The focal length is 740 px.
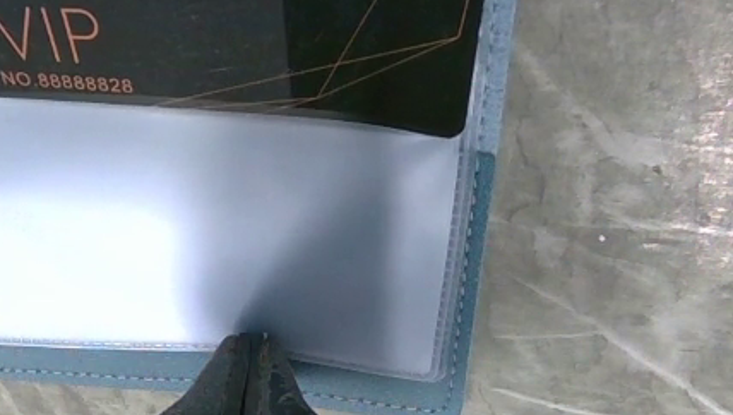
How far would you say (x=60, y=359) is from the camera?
149 millimetres

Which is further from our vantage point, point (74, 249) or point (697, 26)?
point (74, 249)

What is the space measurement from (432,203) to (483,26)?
3.0 centimetres

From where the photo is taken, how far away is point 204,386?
0.107 meters

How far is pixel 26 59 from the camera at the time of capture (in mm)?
122

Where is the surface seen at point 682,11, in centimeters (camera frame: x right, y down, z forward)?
(4.5, -2.8, 11.5)

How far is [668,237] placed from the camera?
131 millimetres

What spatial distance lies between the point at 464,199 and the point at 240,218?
0.131ft

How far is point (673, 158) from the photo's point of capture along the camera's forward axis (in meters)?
0.125

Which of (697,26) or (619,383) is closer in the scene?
(697,26)

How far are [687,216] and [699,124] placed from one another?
16mm

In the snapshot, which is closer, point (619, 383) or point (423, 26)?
point (423, 26)

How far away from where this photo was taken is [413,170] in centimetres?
12.8

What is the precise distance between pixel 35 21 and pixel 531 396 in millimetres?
114

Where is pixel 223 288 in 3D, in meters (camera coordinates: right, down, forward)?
(-0.028, 0.016, 0.140)

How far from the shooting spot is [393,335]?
140mm

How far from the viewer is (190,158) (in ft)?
0.426

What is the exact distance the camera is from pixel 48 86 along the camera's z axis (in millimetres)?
125

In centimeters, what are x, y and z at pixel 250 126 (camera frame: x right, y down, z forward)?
(-2.0, -1.4, 12.7)

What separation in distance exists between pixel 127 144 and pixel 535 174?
0.233 feet

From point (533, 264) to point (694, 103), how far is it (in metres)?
0.036
